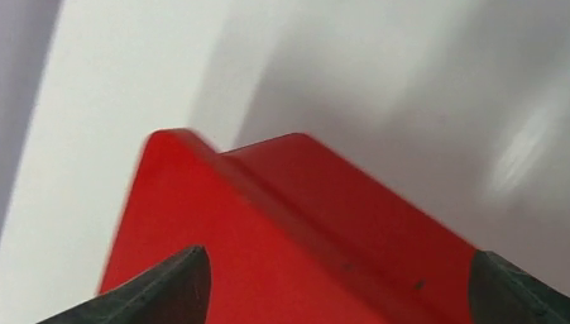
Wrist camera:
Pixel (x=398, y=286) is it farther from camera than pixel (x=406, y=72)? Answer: no
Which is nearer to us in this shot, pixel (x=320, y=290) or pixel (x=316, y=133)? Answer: pixel (x=320, y=290)
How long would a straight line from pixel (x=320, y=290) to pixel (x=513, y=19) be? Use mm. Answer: 116
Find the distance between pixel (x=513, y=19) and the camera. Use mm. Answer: 189
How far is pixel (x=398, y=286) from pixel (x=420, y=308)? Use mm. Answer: 10
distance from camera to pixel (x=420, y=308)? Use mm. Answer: 164
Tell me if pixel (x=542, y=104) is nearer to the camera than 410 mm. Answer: yes
